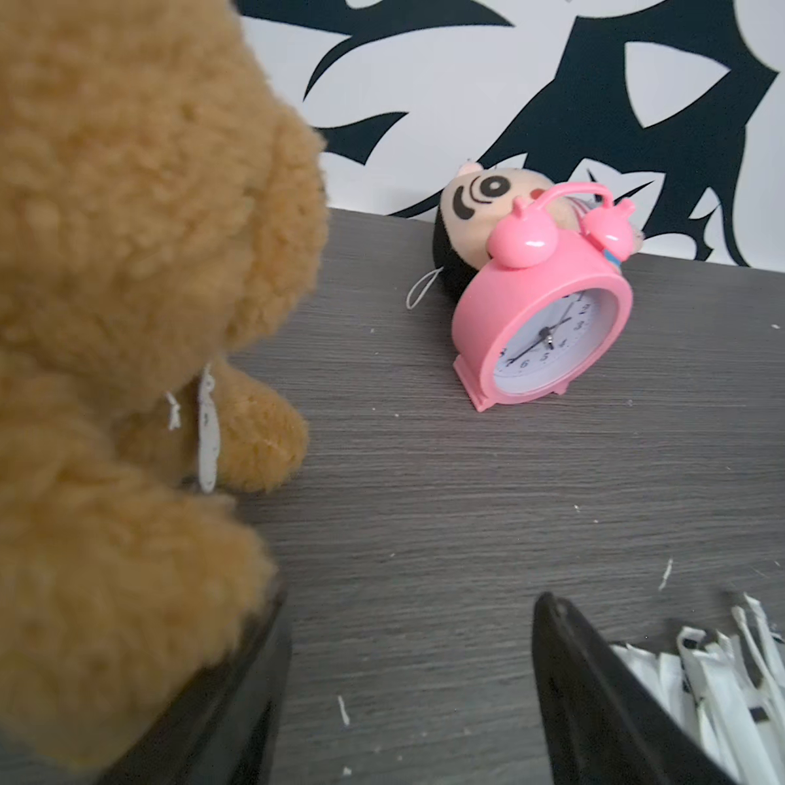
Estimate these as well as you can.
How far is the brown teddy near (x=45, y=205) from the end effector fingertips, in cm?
10
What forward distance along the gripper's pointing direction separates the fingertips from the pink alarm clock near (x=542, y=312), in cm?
17
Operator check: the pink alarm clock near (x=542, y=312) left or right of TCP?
right
